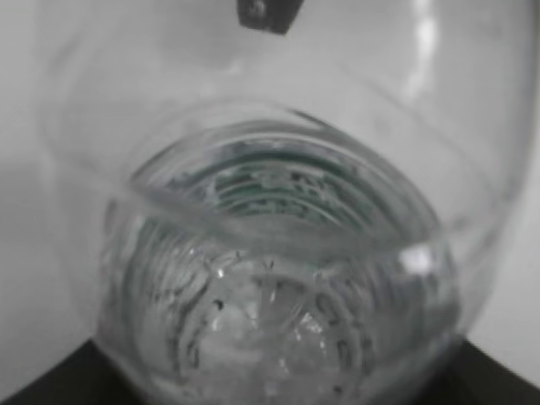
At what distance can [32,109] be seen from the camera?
0.225 metres

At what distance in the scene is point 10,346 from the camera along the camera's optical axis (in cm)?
15.8

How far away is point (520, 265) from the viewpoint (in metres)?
0.175

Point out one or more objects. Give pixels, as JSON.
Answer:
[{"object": "bottle", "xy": [280, 285]}]

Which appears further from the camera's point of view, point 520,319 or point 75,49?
point 75,49

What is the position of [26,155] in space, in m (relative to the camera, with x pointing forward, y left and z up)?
(0.208, 0.113, 0.022)

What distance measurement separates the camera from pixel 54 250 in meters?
0.182

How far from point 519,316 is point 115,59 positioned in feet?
0.777

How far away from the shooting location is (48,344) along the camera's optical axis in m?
0.158

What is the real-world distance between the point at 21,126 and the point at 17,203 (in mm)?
48

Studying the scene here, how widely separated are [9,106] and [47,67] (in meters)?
0.036

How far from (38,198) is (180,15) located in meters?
0.148

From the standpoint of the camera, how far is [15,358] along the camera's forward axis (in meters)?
0.155

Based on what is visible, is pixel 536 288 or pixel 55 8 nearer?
pixel 536 288

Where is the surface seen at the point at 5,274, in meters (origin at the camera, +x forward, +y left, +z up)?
(0.173, 0.102, -0.027)

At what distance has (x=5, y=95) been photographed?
230mm

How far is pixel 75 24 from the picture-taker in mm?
267
